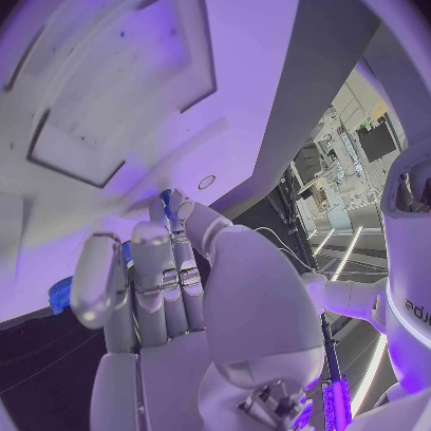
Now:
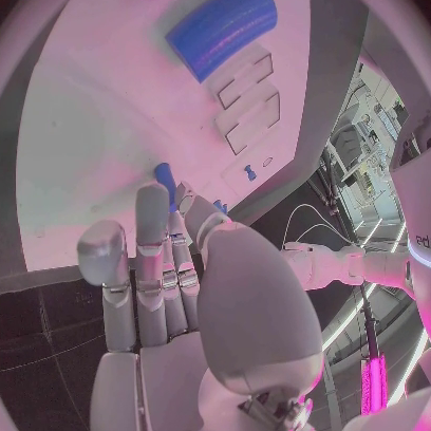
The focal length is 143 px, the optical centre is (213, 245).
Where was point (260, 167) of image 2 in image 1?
[196, 190]
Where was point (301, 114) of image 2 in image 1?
[271, 109]
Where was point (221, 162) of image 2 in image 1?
[104, 193]
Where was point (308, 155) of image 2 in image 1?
[271, 172]
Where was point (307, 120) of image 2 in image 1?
[279, 123]
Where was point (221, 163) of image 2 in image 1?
[105, 195]
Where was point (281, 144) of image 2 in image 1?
[233, 155]
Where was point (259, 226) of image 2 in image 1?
hidden
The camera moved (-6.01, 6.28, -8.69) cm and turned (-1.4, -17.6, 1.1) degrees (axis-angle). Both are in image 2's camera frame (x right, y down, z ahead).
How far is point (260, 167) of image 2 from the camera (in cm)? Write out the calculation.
Match in image 1: (196, 190)
Lens distortion: too large to triangulate
Depth by eye ≈ 25.3 cm
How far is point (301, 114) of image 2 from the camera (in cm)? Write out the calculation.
Match in image 1: (271, 109)
Lens distortion: too large to triangulate
Depth by eye ≈ 16.9 cm
